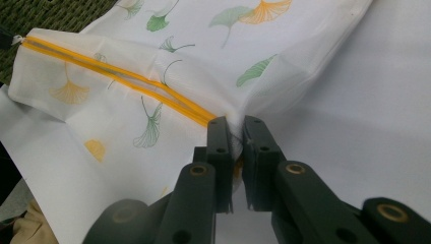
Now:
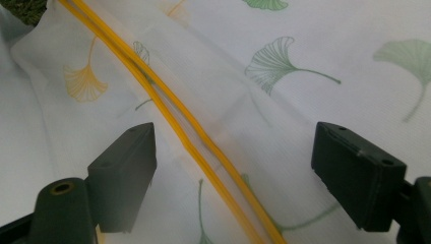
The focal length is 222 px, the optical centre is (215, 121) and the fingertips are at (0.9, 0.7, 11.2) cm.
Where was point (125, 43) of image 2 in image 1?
[89, 57]
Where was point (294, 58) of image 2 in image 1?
[174, 45]
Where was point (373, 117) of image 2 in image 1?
[209, 52]
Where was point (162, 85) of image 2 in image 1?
[118, 70]
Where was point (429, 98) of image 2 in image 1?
[232, 32]
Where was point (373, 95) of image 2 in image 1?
[209, 43]
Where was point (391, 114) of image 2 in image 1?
[217, 47]
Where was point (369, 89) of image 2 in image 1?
[207, 41]
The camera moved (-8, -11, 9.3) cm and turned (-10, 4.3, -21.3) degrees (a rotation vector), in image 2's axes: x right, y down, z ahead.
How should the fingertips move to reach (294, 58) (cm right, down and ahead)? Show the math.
Same point in image 1: (174, 45)
Lens distortion: small
Corrected for the turn = (174, 45) rotated by (10, -4.3, 21.3) degrees = (194, -16)
Disparity in x = 194 − 294 = -100 px
Pixels from centre = 194 − 215 = -21 px
Depth = (focal length × move right − pixels from centre × move ahead) / disparity = (222 × (-8) − (-21) × 9.3) / (-100) = (-1776 − (-195.3)) / (-100) = -1580.7 / (-100) = 15.8 cm
Right of the camera = (x − centre x) × depth / focal length = (294 − 215) × 15.8 / 222 = 5.6 cm
Down from the camera = (y − centre y) × depth / focal length = (58 − 121) × 15.8 / 222 = -4.5 cm
From the fingertips = (right, down, depth) − fingertips = (5.6, -4.5, 15.8) − (0.9, 0.7, 11.2) = (4.7, -5.2, 4.6) cm
Between the fingers? no
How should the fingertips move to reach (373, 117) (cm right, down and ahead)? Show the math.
Same point in image 1: (209, 52)
Lens distortion: small
Corrected for the turn = (209, 52) rotated by (10, -4.3, 21.3) degrees = (226, 7)
Disparity in x = 226 − 373 = -147 px
Pixels from centre = 226 − 215 = 11 px
Depth = (focal length × move right − pixels from centre × move ahead) / disparity = (222 × (-8) − 11 × 9.3) / (-147) = (-1776 − 102.3) / (-147) = -1878.3 / (-147) = 12.8 cm
Right of the camera = (x − centre x) × depth / focal length = (373 − 215) × 12.8 / 222 = 9.1 cm
Down from the camera = (y − centre y) × depth / focal length = (117 − 121) × 12.8 / 222 = -0.2 cm
From the fingertips = (right, down, depth) − fingertips = (9.1, -0.2, 12.8) − (0.9, 0.7, 11.2) = (8.2, -0.9, 1.6) cm
Between the fingers? no
